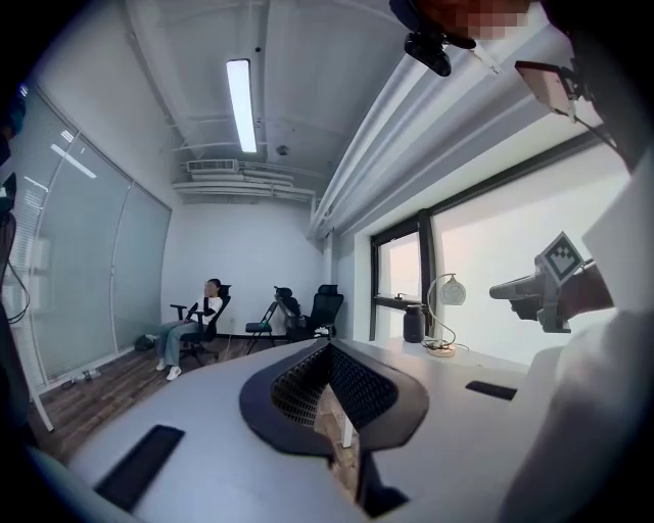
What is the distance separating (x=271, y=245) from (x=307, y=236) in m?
0.719

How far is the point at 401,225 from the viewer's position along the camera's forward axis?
5.244 ft

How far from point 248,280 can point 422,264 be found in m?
2.720

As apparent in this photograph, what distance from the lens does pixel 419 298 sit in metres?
1.371

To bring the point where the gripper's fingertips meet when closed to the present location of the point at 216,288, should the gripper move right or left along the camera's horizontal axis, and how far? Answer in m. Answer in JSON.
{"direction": "left", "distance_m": 1.560}

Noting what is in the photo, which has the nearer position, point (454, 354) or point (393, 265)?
point (454, 354)

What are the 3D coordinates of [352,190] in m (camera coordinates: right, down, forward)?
(0.245, -0.715, 1.419)

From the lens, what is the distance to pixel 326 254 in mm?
2685

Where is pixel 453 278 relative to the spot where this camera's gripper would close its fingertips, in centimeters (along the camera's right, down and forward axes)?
(63.8, 2.3, 55.3)

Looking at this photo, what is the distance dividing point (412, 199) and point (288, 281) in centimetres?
243.7

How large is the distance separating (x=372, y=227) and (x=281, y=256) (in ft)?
5.990

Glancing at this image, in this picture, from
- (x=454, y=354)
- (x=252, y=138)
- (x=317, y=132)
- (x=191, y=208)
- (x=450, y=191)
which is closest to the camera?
(x=454, y=354)

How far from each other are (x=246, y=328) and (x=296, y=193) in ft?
8.096

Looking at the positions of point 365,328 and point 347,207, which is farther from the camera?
point 365,328

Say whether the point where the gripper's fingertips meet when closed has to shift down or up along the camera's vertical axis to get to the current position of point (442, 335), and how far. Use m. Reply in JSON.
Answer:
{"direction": "down", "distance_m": 0.567}

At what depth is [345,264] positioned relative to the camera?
2.400 m

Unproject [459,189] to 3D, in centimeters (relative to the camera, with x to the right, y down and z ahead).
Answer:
(99.0, -55.5, 88.3)

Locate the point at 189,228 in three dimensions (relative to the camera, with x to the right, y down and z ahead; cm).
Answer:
(-267.3, -68.7, 239.2)

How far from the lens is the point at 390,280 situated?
1844mm

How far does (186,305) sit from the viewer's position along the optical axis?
2224mm

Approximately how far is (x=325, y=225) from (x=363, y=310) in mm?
1377

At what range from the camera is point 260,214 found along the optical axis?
2866mm

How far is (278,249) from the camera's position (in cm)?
290.1

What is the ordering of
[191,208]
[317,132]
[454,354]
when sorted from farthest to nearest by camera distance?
1. [191,208]
2. [317,132]
3. [454,354]

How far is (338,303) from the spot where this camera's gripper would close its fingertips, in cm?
215.9

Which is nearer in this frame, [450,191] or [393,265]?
[450,191]

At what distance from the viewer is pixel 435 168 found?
84.9cm
